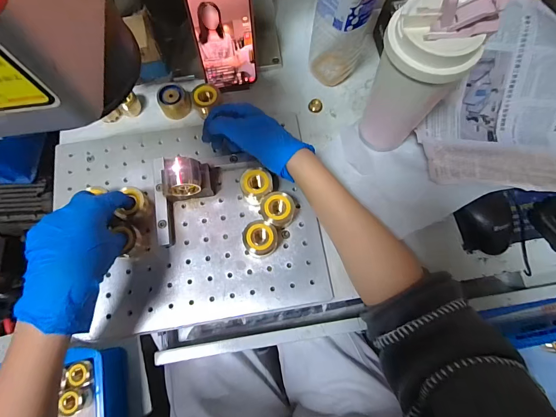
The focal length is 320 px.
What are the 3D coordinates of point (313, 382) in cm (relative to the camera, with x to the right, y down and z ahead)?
(5.7, 27.8, 50.3)

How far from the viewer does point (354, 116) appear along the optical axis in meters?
0.465

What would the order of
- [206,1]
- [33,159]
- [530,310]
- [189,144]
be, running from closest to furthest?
1. [206,1]
2. [189,144]
3. [33,159]
4. [530,310]

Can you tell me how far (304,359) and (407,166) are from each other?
0.341 m

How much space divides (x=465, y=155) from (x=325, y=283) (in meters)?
0.247

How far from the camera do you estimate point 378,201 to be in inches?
16.30

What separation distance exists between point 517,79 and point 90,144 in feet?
1.947

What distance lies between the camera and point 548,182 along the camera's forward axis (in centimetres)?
41.9

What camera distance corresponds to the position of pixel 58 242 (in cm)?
27.2

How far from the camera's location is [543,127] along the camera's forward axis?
0.443 metres

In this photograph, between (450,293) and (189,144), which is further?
(189,144)

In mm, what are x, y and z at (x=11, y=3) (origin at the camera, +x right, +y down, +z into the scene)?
(-78, -60, 92)

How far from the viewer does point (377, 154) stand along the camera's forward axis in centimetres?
44.7

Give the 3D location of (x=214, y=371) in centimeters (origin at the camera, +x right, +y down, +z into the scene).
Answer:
(-9.9, 25.7, 49.6)

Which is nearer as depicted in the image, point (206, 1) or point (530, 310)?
point (206, 1)

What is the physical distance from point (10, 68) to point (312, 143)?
1.249 ft

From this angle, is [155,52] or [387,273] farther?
[155,52]

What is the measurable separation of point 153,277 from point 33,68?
32.6cm

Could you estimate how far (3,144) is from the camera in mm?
575

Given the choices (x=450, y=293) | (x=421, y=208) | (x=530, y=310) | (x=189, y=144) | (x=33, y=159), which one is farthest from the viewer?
(x=530, y=310)

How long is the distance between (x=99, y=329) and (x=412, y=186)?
42.5cm

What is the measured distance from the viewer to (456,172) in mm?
409

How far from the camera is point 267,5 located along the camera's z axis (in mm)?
459
